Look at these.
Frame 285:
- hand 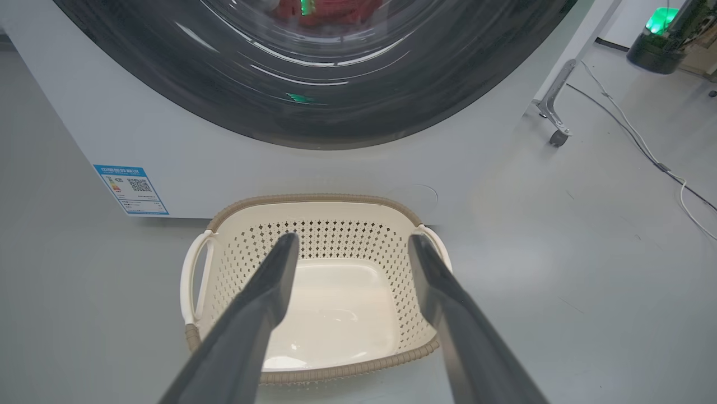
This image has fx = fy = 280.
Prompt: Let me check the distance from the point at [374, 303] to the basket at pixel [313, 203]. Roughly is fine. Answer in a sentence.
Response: The distance is about 0.18 meters.

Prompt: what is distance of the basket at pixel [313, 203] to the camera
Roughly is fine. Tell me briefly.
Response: Around 0.37 meters.

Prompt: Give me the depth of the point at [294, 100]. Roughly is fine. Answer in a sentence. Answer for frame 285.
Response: The camera is 0.27 meters from the point at [294, 100].

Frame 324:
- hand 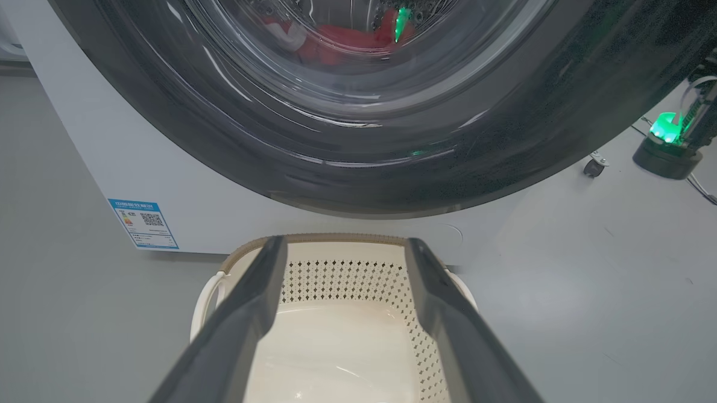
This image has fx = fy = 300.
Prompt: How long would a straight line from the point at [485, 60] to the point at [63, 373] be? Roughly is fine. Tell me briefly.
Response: Around 0.60 meters.

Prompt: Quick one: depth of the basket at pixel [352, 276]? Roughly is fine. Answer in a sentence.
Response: The basket at pixel [352, 276] sits about 0.42 meters away.

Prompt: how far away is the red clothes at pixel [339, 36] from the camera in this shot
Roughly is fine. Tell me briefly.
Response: Looks like 0.31 meters.

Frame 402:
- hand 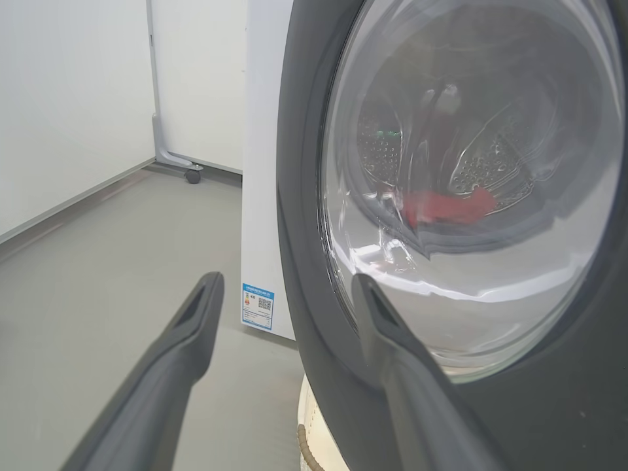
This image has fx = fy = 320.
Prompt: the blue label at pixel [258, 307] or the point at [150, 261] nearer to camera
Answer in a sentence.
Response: The closer one is the blue label at pixel [258, 307].

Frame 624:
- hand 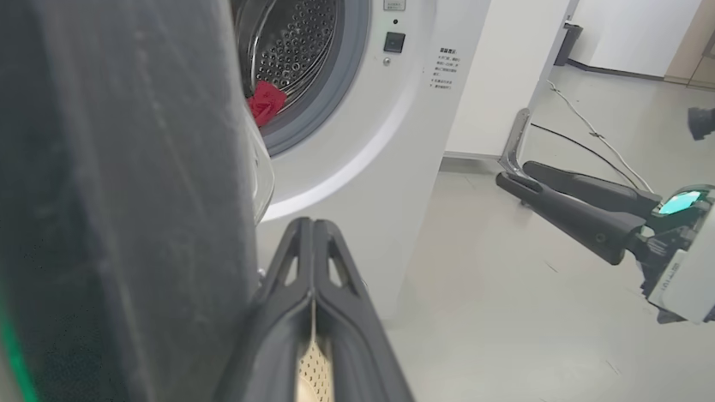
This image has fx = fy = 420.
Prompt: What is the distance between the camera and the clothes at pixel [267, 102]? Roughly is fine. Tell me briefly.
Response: 0.49 meters, roughly.

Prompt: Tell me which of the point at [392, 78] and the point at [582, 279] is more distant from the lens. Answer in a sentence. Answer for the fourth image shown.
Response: The point at [582, 279] sits farther back.

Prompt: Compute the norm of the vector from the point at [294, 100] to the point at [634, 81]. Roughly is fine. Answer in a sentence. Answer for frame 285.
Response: I get 2.53 meters.

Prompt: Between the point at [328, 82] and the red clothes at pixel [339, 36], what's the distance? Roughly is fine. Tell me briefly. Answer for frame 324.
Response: Somewhere around 0.06 meters.

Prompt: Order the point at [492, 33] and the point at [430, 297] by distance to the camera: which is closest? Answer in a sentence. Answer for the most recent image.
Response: The point at [430, 297] sits closer.

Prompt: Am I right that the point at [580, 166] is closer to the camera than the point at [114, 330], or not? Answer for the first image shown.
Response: nope

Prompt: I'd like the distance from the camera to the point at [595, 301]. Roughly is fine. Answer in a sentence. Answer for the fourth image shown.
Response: I'd estimate 0.89 meters.

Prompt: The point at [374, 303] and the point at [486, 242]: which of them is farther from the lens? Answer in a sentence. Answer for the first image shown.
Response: The point at [486, 242] is deeper.

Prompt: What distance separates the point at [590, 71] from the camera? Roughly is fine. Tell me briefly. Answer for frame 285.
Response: 1.65 meters.

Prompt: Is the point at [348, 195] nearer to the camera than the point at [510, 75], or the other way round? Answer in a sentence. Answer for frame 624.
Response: The point at [348, 195] is closest.

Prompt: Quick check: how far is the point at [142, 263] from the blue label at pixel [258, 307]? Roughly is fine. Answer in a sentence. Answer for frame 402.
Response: I'd say 0.36 meters.

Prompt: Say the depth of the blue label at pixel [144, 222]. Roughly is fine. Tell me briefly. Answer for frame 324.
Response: About 0.40 meters.

